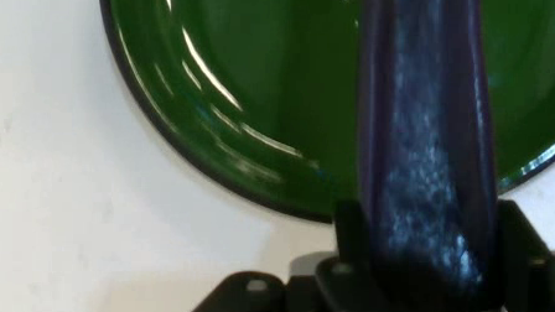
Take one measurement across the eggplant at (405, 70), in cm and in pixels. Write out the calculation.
Actual size ≈ 2.7 cm
Edges: (359, 71), (483, 69)
Size in the image = sqrt((483 - 359)^2 + (71 - 69)^2) = 124 px
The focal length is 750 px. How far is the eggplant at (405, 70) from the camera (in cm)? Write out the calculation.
Distance = focal length * actual size / size in the image = 750 * 2.7 / 124 = 16.3 cm
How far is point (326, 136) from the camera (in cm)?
32.1
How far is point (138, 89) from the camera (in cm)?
30.8
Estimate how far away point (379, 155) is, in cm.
16.7
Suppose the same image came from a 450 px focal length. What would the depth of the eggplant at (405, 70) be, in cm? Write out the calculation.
Distance = focal length * actual size / size in the image = 450 * 2.7 / 124 = 9.8 cm
